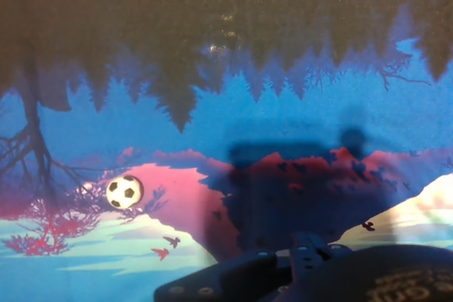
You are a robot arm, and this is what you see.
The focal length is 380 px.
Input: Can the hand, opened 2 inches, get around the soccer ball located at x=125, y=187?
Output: Yes
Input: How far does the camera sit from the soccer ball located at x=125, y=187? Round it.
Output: 39 centimeters
